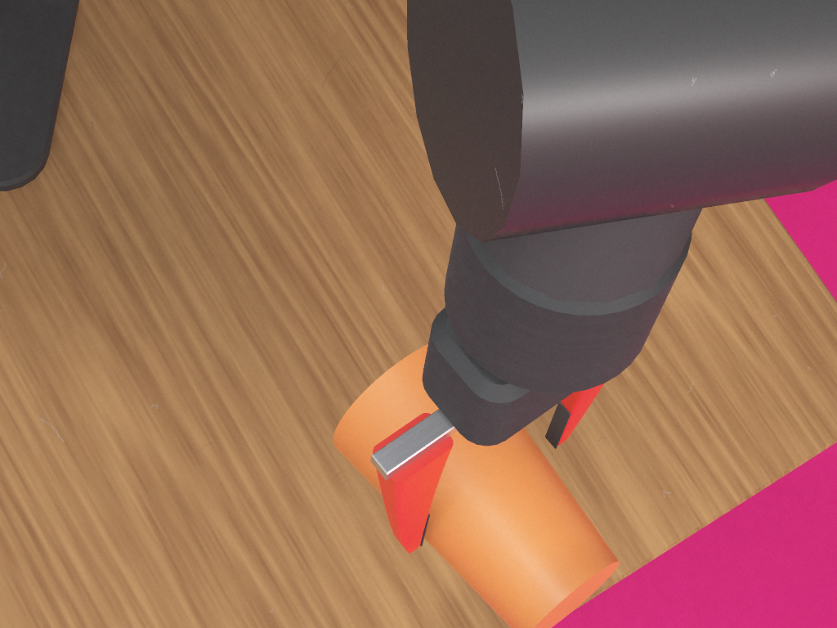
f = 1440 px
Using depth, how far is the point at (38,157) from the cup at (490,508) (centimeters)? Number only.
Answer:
32.8
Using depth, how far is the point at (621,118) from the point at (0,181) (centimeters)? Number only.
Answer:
50.5
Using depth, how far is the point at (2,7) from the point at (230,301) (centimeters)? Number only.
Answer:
20.2
